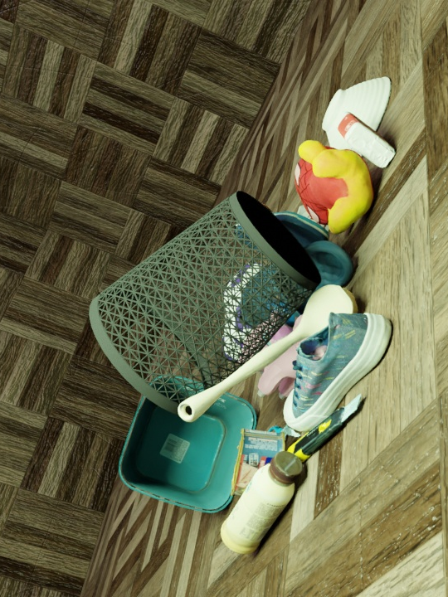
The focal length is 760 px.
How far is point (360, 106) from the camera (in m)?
1.292
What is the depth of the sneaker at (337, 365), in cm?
93.9
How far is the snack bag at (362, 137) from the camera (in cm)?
115.1
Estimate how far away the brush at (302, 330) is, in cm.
96.2
